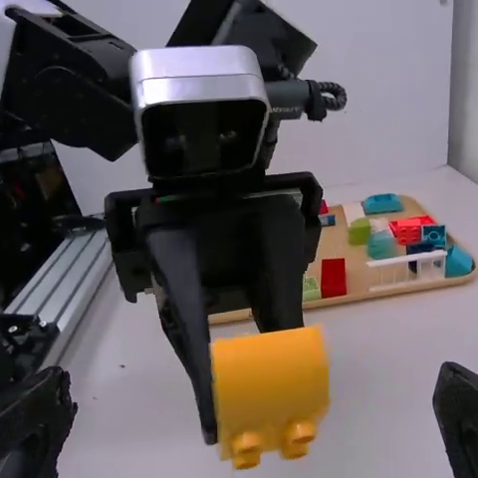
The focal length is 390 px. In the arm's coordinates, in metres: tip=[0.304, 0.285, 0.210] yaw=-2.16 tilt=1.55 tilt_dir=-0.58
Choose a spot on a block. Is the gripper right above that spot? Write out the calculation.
Block: pixel (271, 383)
Where the gripper would land: (264, 431)
Error right in the picture ≈ 0.003 m
Error up in the picture ≈ 0.008 m
Picture right, in the arm's axes = (cos(yaw), sin(yaw)) = (cos(-2.16), sin(-2.16)) = (-0.556, -0.831)
Picture up, in the arm's axes = (-sin(yaw), cos(yaw)) = (0.831, -0.556)
Move = error right · picture right + error up · picture up = 0.003 · (-0.556, -0.831) + 0.008 · (0.831, -0.556) = (0.005, -0.007) m
Goal = tip + move = (0.304, 0.285) + (0.005, -0.007) = (0.309, 0.278) m
Length of the move = √(0.005² + (-0.007)²) = 0.009 m
Lined up (within 0.02 m)? 0.009 < 0.02, so yes
